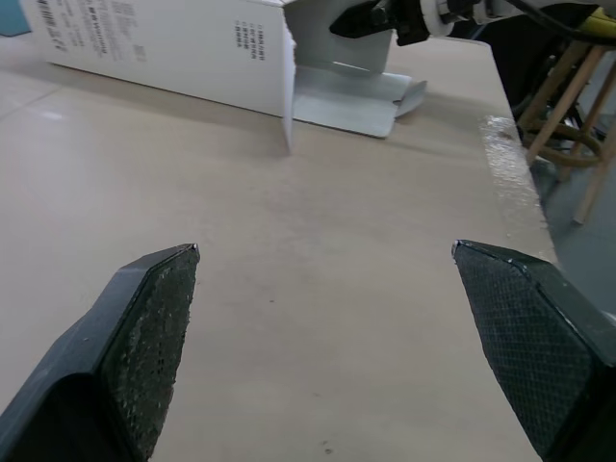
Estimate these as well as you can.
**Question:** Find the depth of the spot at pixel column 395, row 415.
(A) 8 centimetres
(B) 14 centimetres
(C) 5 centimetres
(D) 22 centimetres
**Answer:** (B) 14 centimetres

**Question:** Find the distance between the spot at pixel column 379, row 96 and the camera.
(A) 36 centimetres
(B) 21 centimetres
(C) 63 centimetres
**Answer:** (A) 36 centimetres

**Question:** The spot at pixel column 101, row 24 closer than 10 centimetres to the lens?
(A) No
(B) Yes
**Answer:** (A) No

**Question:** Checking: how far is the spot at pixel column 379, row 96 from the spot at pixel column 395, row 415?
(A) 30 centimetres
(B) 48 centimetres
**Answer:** (A) 30 centimetres

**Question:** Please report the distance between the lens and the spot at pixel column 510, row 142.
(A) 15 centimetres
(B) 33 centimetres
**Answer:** (B) 33 centimetres

